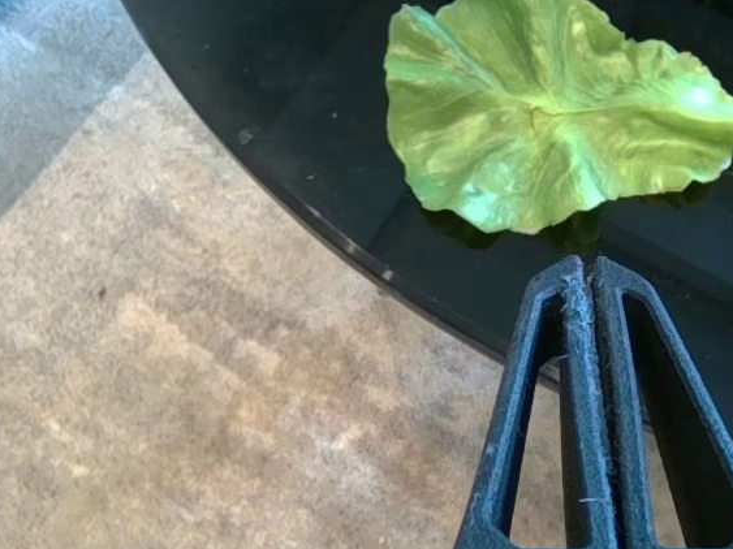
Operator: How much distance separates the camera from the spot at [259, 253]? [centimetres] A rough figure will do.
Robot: 84 centimetres, roughly.
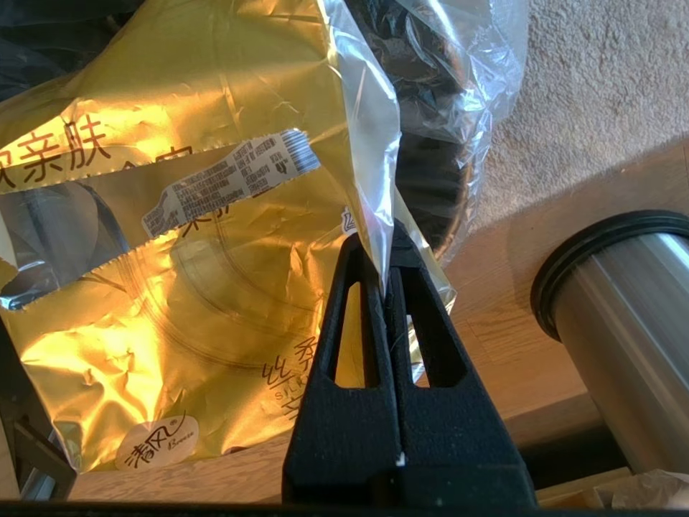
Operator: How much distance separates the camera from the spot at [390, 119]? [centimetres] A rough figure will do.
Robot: 11 centimetres, roughly.
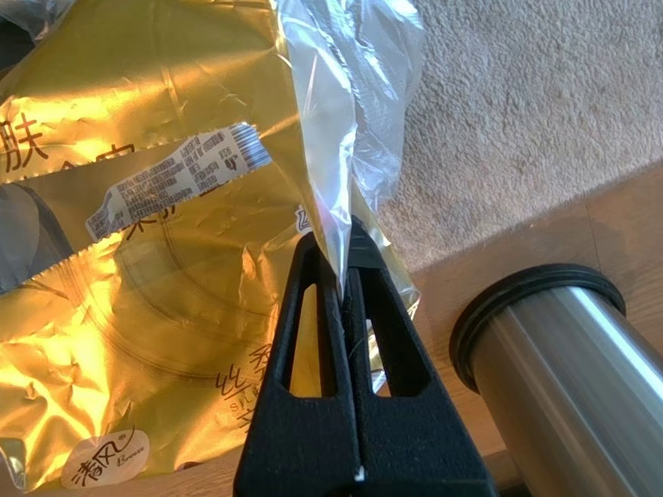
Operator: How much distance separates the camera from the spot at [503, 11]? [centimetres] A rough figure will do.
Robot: 47 centimetres, roughly.
